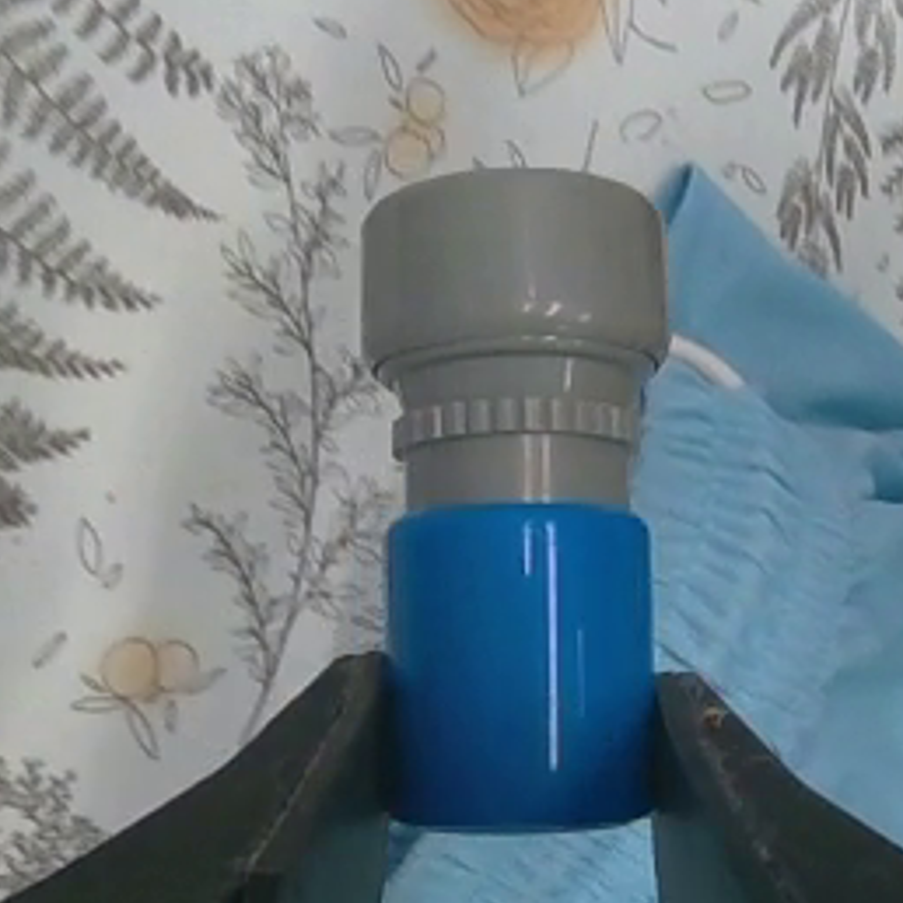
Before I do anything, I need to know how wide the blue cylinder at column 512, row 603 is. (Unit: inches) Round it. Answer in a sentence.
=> The width across the blue cylinder at column 512, row 603 works out to 1 in.
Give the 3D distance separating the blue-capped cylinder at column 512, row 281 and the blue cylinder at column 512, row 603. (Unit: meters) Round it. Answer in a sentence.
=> The segment joining the blue-capped cylinder at column 512, row 281 and the blue cylinder at column 512, row 603 has a length of 0.03 m.
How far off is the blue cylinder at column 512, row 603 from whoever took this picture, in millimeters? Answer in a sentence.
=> Relative to the camera, the blue cylinder at column 512, row 603 sits at a depth of 130 mm.
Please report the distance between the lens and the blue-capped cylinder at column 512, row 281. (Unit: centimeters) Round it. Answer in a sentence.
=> The z-distance from the camera to the blue-capped cylinder at column 512, row 281 is 13 cm.
